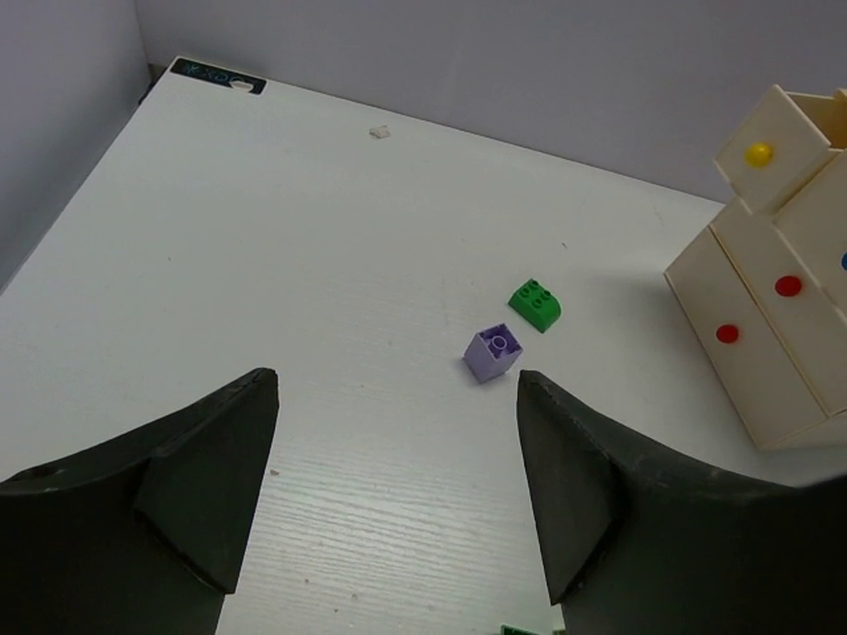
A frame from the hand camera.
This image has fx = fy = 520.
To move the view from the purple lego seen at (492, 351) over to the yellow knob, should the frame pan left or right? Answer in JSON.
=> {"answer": "right"}
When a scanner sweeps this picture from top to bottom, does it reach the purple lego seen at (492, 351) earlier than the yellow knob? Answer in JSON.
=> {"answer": "no"}
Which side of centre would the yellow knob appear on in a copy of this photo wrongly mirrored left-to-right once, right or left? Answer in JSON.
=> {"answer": "left"}
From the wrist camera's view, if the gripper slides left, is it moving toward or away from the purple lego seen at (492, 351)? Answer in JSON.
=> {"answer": "away from"}
